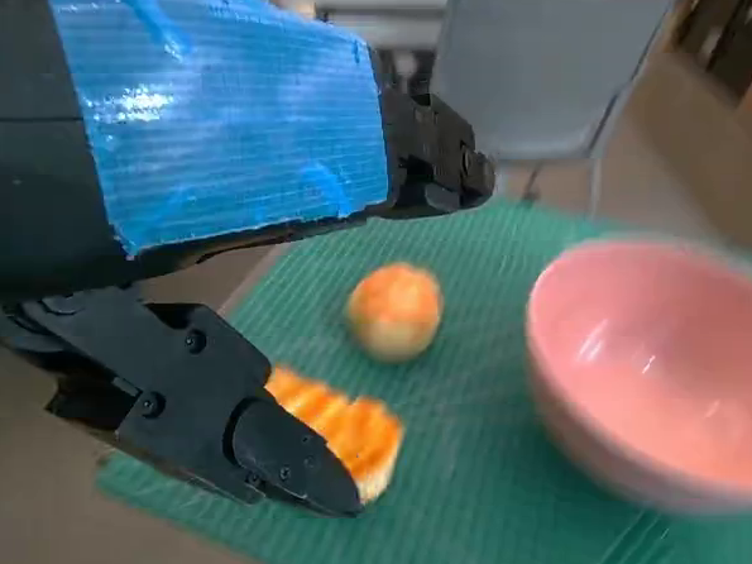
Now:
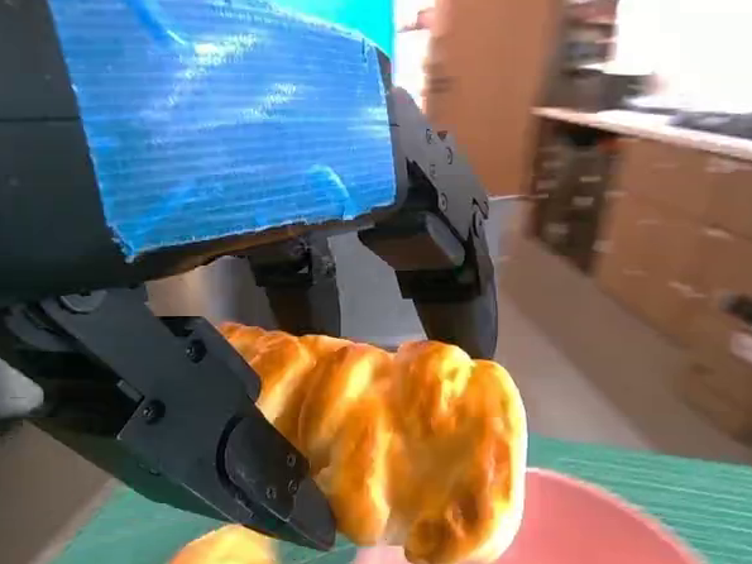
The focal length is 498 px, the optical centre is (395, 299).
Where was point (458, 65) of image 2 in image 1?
out of view
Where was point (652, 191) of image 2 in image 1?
out of view
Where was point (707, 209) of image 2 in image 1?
out of view
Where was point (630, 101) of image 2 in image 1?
out of view
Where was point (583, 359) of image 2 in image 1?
[702, 197]
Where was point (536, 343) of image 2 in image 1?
[653, 174]
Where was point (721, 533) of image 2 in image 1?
out of view
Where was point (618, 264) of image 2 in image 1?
out of view
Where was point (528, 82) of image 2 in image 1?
out of view
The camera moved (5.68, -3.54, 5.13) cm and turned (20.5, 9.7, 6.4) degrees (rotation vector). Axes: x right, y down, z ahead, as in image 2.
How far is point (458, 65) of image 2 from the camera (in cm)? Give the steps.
Match in image 1: out of view, so can't triangulate
Estimated depth ≈ 325.6 cm
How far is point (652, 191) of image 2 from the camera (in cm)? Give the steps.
Match in image 1: out of view, so can't triangulate
Estimated depth ≈ 242.0 cm
